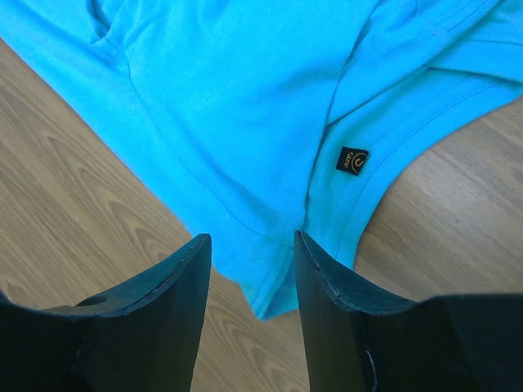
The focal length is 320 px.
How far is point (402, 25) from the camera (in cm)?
17.9
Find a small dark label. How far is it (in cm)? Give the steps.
Location: (351, 159)
Edges: (339, 156), (363, 163)
Size in the image = sqrt((363 - 339)^2 + (163 - 156)^2) = 25 px
Physical size: about 1.5 cm
Depth = focal length * physical size / size in the image = 320 * 1.5 / 25 = 19.2 cm
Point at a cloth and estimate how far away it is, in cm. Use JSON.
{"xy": [230, 102], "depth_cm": 22.3}
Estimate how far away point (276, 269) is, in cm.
21.4
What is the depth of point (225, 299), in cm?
25.4
